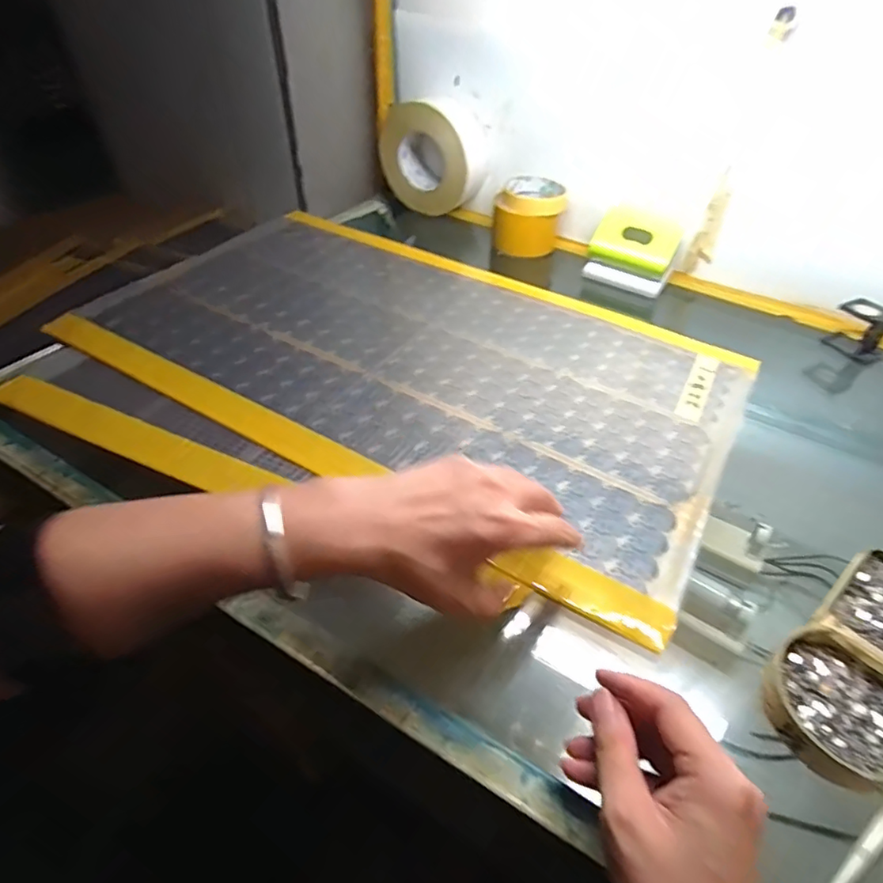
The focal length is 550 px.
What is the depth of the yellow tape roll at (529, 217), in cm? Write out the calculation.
Opposite edges: (529, 175), (529, 258)
Actual span ≈ 11.2 cm
Span in pixels = 258 - 175 = 83 px
Distance = focal length · actual span / span in pixels = 550 · 11.2 / 83 = 74.2 cm
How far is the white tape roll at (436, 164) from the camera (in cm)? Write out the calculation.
Opposite edges: (436, 97), (436, 216)
Actual span ≈ 16.5 cm
Span in pixels = 216 - 97 = 119 px
Distance = focal length · actual span / span in pixels = 550 · 16.5 / 119 = 76.3 cm
